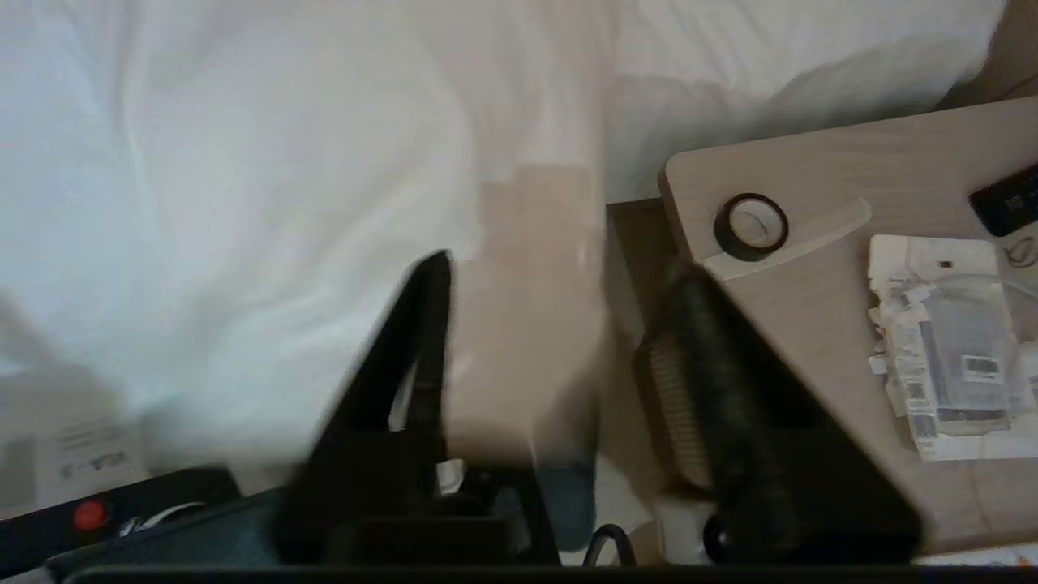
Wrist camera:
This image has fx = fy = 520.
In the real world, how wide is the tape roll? 5.4 cm.
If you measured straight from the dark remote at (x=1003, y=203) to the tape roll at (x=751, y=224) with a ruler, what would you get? 25.5 cm.
